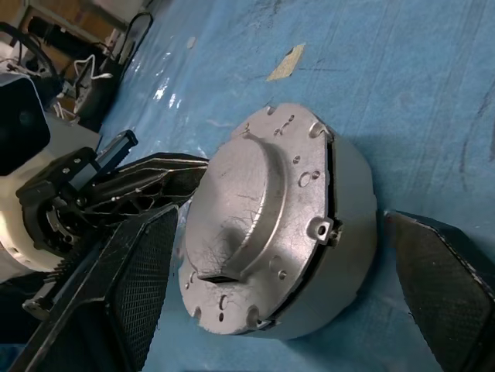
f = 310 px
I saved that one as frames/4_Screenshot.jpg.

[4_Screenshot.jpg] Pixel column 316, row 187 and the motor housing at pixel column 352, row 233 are 1.8 cm apart.
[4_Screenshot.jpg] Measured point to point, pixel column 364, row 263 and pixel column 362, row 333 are 2.9 cm apart.
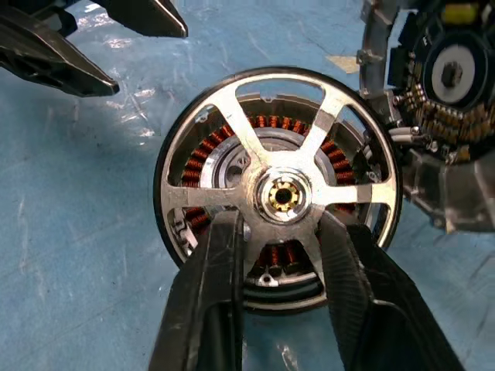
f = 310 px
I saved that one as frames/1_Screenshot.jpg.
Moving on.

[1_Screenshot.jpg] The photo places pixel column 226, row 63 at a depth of 23.4 cm.
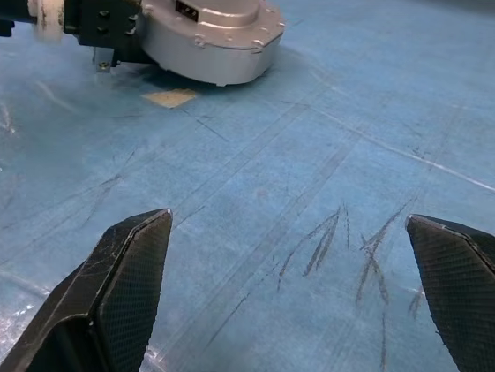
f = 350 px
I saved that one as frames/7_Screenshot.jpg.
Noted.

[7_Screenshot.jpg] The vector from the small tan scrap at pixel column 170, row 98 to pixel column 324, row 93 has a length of 9.6 cm.
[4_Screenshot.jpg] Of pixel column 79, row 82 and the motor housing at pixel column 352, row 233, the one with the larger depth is pixel column 79, row 82.
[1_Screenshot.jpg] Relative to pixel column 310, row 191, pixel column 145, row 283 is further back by 5.0 cm.
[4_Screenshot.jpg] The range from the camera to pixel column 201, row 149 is 25.8 cm.
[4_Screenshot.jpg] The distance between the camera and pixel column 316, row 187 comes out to 9.2 cm.
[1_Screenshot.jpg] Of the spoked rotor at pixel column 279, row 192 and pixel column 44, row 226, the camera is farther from pixel column 44, row 226.
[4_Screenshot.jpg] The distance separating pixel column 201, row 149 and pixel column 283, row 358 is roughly 17.4 cm.
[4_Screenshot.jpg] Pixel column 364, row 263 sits 9.8 cm from the camera.
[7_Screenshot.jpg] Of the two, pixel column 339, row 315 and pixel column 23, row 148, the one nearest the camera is pixel column 339, row 315.
